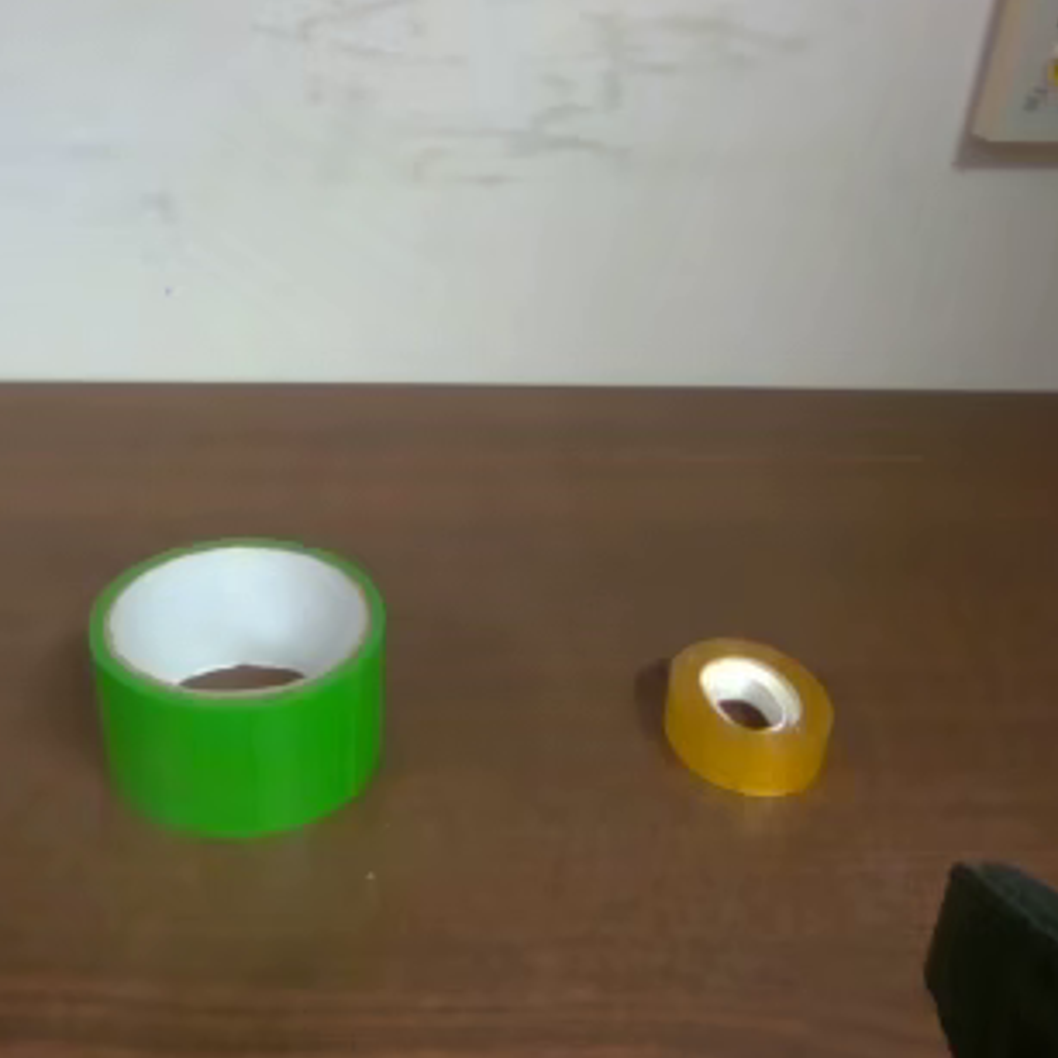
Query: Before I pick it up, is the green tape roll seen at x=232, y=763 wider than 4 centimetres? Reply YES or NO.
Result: YES
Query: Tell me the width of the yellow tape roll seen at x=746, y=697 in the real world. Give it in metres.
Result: 0.051
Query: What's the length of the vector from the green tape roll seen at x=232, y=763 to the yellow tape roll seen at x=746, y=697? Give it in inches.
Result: 7.0
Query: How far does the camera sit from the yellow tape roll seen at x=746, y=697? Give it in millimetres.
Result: 383
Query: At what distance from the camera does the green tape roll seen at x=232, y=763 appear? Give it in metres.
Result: 0.317
